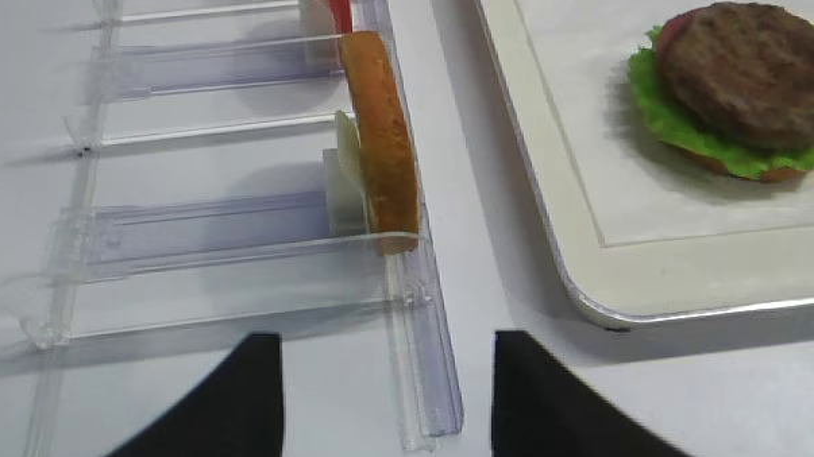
the tray at (649, 282) distance from lens: 31.3 centimetres
the tray at (649, 282) side relative to gripper (left/right): Right
